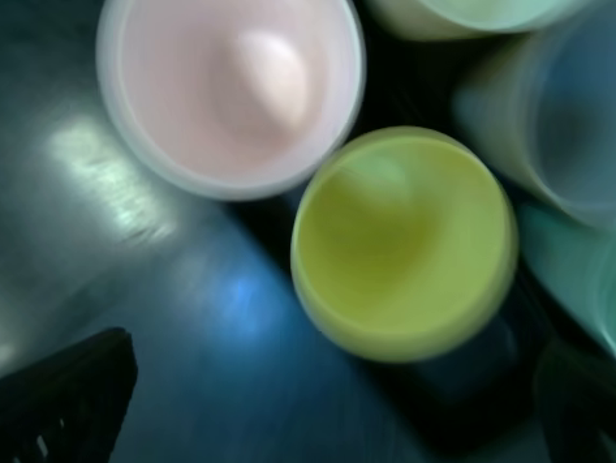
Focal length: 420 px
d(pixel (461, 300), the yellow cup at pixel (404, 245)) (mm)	29
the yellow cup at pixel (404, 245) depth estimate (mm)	162
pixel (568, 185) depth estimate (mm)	149
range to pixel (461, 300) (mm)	150
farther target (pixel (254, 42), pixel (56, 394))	pixel (254, 42)
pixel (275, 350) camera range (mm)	241
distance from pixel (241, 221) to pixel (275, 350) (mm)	77
